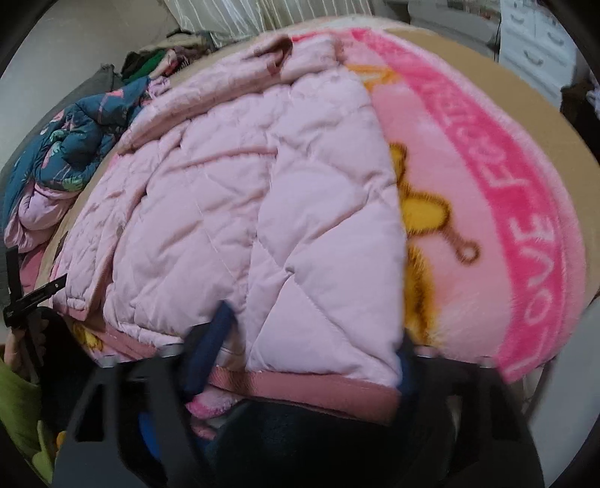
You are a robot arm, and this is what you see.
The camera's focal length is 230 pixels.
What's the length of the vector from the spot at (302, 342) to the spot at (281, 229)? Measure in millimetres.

62 mm

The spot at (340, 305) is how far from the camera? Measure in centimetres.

9 cm

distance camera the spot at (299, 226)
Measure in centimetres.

12 cm

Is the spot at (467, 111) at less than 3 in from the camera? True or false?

false

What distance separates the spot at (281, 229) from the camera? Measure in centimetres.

12 cm

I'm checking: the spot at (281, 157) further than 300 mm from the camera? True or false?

false

